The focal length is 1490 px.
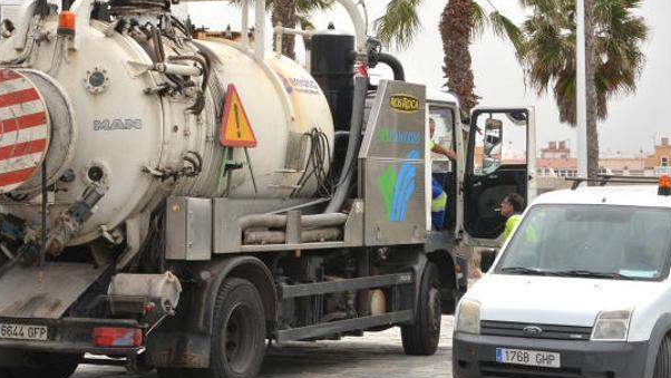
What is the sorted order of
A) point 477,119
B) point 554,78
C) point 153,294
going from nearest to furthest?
point 153,294
point 477,119
point 554,78

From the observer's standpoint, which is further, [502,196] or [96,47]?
[502,196]

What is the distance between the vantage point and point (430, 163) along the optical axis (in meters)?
16.2

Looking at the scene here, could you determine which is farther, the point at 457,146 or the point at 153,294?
the point at 457,146

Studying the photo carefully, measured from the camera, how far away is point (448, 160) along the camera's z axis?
56.1 ft

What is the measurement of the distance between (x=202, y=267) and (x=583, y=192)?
336 centimetres

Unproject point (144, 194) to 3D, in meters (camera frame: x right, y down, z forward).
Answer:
(-1.51, 0.04, 11.84)

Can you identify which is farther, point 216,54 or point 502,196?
point 502,196

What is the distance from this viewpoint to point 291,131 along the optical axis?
13.9 meters

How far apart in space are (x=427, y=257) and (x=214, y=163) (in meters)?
4.56

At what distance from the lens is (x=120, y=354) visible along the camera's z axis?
445 inches

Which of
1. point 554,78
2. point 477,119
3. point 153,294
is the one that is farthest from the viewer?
point 554,78

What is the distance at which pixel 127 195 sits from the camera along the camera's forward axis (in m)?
11.8

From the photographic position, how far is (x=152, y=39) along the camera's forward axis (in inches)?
482

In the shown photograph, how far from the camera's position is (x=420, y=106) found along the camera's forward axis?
16.0 meters

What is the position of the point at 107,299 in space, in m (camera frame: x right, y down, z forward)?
(-1.77, 0.86, 11.63)

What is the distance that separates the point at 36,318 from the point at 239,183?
2.37 meters

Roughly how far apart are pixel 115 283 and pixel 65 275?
597 millimetres

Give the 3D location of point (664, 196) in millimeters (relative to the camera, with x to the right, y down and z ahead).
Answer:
(2782, 66, 12564)

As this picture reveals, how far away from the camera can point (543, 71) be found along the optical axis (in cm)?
3510

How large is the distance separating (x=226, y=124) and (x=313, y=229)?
188 centimetres

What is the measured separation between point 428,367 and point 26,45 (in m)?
5.48

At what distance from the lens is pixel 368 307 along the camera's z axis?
50.2 ft
